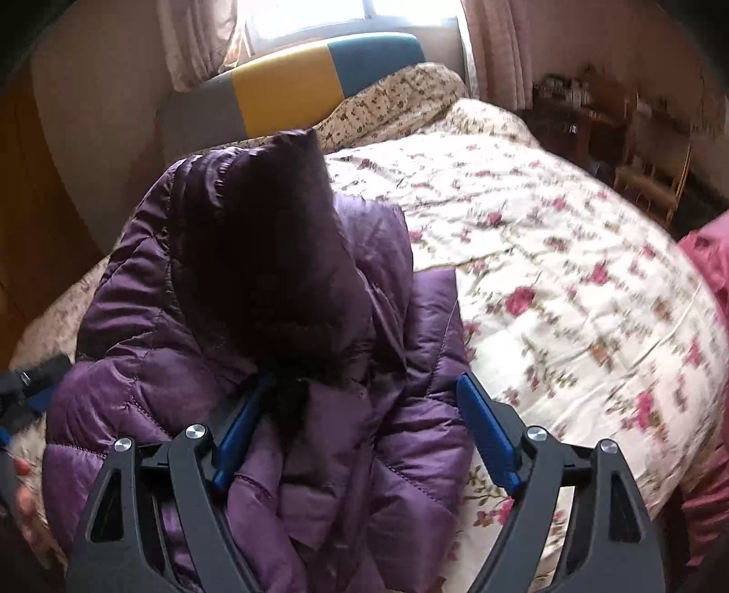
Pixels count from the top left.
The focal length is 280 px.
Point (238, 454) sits 7 centimeters from the camera.
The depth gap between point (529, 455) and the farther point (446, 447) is 4 centimeters.
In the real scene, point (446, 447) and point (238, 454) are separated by 8 centimeters, point to point.
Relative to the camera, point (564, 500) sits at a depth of 9 centimeters.
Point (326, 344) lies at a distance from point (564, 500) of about 14 centimeters.
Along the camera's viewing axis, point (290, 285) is 10 centimeters out.
